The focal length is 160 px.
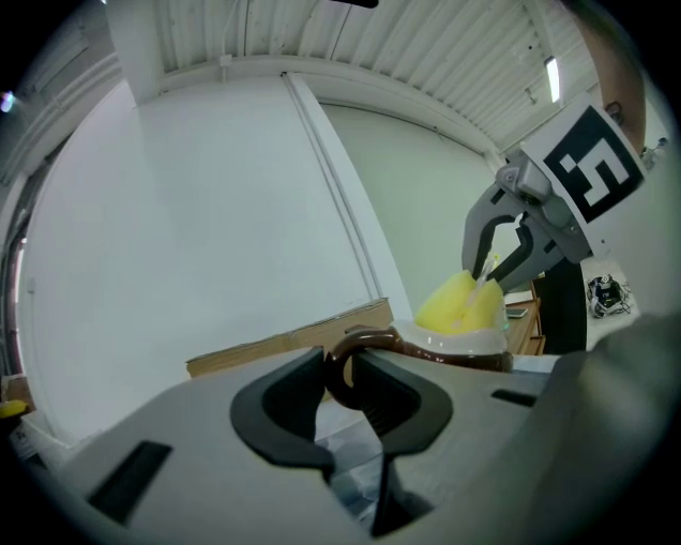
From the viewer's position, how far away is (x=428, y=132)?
1436 mm

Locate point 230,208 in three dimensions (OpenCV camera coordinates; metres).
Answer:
(-0.351, -0.206, 0.437)

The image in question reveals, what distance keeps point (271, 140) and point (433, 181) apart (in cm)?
124.0

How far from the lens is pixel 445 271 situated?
36.11 inches

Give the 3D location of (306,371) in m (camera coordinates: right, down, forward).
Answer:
(-0.020, 0.058, 0.085)

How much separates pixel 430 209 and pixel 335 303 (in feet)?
3.361

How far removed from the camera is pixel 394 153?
1068 mm

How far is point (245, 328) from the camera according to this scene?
375 millimetres

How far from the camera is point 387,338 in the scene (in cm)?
11.2

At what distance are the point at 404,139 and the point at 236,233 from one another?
161.8 centimetres

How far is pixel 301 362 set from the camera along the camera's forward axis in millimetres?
84

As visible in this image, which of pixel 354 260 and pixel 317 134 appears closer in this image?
pixel 354 260

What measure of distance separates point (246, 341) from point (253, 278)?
0.168 meters

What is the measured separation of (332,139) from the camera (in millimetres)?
614

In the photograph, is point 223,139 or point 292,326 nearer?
point 292,326

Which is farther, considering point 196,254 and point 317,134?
point 317,134

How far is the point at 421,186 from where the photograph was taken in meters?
1.060

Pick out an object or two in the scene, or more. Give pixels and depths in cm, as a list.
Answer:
- cup (467, 348): 8.7 cm
